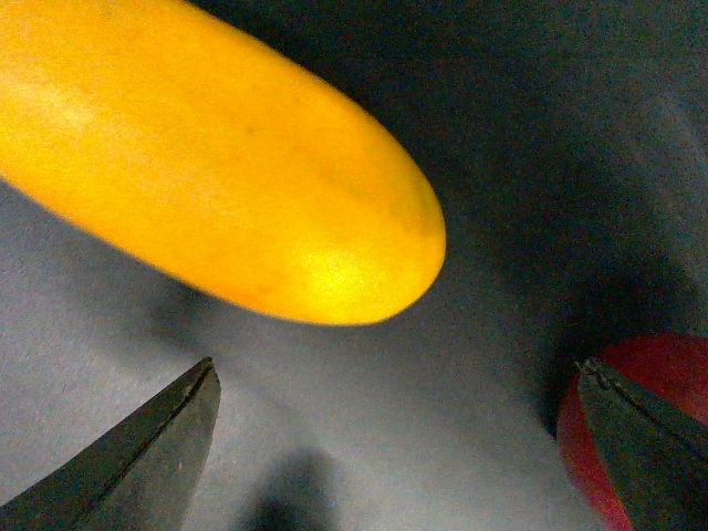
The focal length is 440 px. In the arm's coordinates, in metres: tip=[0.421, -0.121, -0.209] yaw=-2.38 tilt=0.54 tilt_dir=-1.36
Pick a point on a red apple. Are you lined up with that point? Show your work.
Red apple: pixel (667, 364)
Going straight down, the gripper lands at: (332, 327)
Gap right in the image ≈ 0.098 m
Gap up in the image ≈ -0.008 m
Image right, in the arm's axes = (cos(yaw), sin(yaw)) = (cos(-2.38), sin(-2.38)) = (-0.724, -0.690)
Image up, in the arm's axes = (-sin(yaw), cos(yaw)) = (0.690, -0.724)
Move = gap right × image right + gap up × image up = 0.098 × (-0.724, -0.690) + (-0.008) × (0.690, -0.724) = (-0.076, -0.062) m
Target = tip + move = (0.421, -0.121) + (-0.076, -0.062) = (0.345, -0.183) m
Distance to move = √((-0.076)² + (-0.062)²) = 0.098 m
Lined up (within 0.02 m)? 0.098 ≥ 0.02, so no
